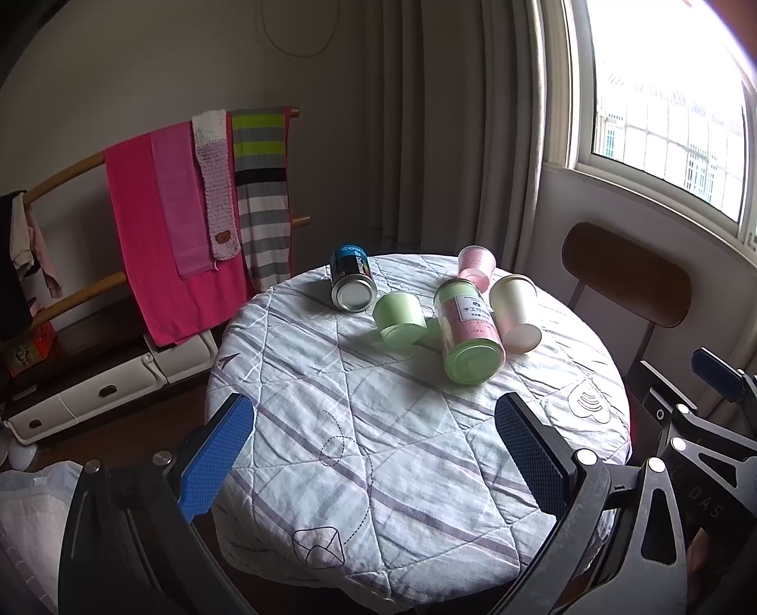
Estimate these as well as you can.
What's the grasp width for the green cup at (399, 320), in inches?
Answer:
Around 2.2 in across.
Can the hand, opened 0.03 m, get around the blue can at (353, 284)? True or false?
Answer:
False.
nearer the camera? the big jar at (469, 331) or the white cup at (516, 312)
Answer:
It looks like the big jar is nearer.
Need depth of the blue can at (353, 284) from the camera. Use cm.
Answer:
It's roughly 39.5 cm from the lens.
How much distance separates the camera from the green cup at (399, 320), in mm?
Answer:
It's 330 mm away.
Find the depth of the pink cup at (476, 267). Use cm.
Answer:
Approximately 43.2 cm.
